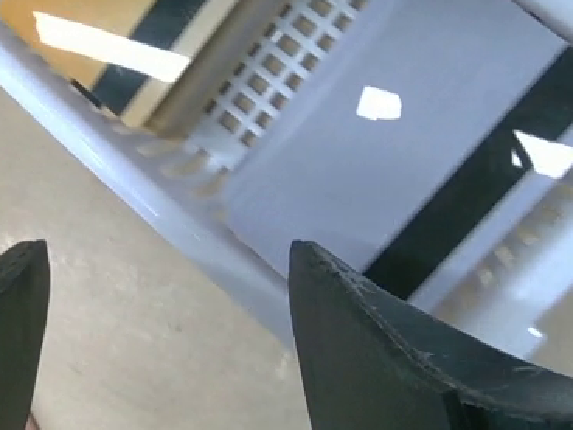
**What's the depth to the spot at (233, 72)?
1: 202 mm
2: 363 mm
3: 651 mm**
1: 202 mm

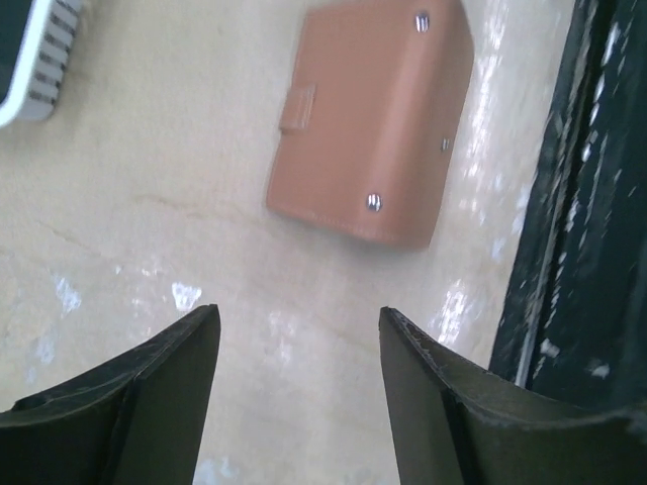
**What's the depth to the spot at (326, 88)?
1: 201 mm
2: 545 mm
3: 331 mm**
1: 201 mm

